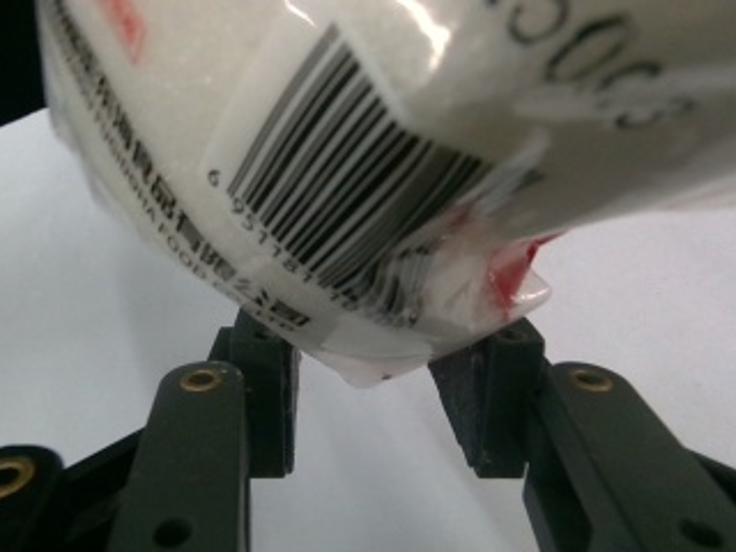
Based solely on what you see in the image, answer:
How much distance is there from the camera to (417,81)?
0.126ft

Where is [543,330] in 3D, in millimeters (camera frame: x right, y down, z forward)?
(55, 17, 162)

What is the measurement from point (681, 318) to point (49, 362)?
0.22 meters

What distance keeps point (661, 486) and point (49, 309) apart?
218mm

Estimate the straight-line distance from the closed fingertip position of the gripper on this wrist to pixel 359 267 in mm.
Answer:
61

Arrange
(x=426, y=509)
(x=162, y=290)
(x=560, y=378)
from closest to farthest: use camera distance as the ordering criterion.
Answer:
(x=560, y=378) → (x=426, y=509) → (x=162, y=290)

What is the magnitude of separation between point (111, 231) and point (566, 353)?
0.20 m

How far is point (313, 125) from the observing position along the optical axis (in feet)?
0.14

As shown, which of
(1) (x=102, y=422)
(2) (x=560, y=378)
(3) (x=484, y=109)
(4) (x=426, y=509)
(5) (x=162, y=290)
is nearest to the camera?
(3) (x=484, y=109)

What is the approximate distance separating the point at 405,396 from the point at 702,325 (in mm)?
91

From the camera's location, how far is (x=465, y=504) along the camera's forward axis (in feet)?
0.44

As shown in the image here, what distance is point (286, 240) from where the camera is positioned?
50 mm

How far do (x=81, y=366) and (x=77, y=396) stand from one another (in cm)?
1.2

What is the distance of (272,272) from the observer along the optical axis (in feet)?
0.17

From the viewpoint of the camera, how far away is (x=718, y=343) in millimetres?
152

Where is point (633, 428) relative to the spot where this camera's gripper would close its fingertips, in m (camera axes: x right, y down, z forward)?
(0.032, 0.012, -0.051)

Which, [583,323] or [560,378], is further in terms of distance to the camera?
[583,323]

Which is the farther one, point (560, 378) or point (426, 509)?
point (426, 509)

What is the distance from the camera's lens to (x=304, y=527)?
0.13 meters

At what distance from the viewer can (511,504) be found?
0.13 meters

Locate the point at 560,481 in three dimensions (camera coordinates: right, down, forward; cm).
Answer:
(2.6, 2.8, 7.0)

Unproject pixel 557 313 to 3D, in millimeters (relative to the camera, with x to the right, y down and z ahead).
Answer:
(60, 12, 165)

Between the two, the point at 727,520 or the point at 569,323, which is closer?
the point at 727,520

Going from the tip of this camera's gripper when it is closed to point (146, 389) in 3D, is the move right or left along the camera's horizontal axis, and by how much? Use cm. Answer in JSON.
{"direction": "left", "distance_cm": 7.6}

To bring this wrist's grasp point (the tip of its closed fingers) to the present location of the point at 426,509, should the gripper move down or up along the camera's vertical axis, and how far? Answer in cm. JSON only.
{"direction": "down", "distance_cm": 5.5}

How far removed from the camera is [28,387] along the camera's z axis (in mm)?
175
